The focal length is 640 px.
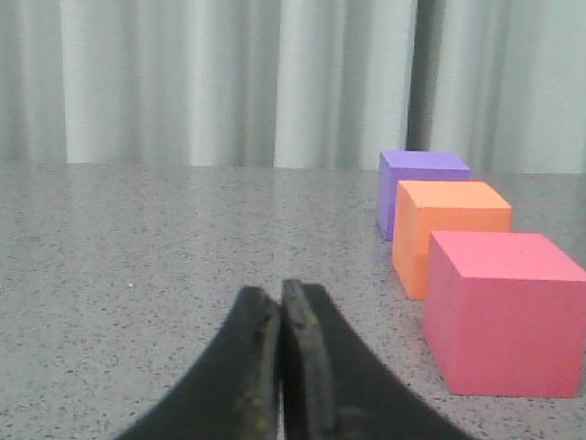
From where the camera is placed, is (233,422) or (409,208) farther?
(409,208)

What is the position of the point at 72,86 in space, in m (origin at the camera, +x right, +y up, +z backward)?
(-0.239, 0.144, -0.681)

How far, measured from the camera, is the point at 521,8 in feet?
2.310

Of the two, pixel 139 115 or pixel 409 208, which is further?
pixel 139 115

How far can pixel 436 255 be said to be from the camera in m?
0.333

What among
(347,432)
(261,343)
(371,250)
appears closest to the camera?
(347,432)

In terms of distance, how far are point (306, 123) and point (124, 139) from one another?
212mm

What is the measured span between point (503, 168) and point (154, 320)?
1.730 feet

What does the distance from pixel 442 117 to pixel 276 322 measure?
0.640 m

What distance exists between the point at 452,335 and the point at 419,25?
485mm

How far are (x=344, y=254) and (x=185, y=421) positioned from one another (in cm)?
40.2

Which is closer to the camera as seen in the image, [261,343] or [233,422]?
[233,422]

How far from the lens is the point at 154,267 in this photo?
0.439 m

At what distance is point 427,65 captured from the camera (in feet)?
2.343

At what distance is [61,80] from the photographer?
27.81 inches

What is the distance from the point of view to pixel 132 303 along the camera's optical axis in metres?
0.385

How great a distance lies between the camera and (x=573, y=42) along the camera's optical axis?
0.694 m

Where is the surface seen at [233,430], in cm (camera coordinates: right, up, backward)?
(-0.7, -2.3, -7.2)

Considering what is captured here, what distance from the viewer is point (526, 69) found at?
2.363ft

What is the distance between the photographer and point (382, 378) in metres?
0.086

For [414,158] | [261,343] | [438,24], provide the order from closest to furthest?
[261,343], [414,158], [438,24]

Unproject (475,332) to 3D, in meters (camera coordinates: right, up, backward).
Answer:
(0.084, -0.051, -0.300)

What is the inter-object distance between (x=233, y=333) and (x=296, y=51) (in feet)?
2.006
